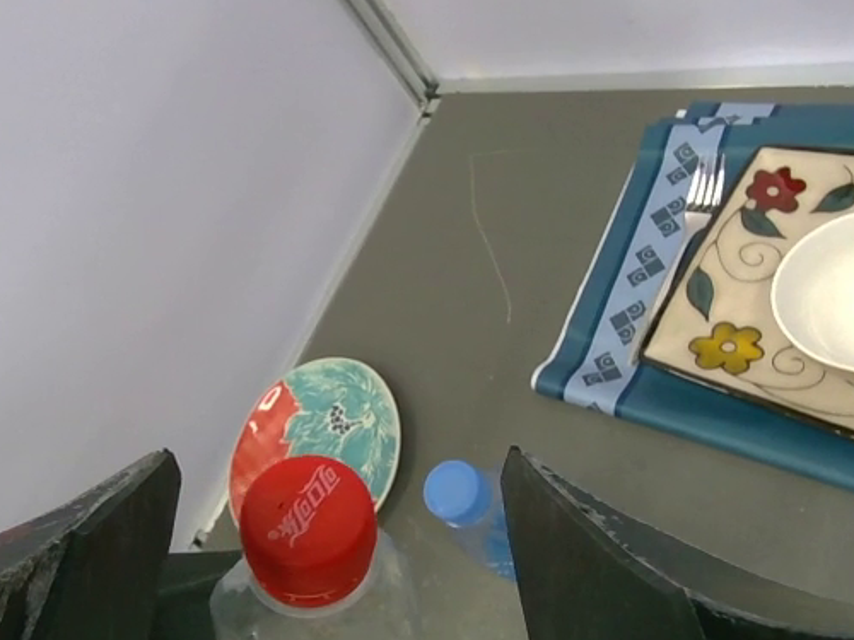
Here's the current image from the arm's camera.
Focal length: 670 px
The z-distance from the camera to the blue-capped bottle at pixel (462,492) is 34.9 cm.
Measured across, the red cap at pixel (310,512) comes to 2.8 cm.
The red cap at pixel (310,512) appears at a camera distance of 14.2 cm.
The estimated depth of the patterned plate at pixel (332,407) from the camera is 71.2 cm.
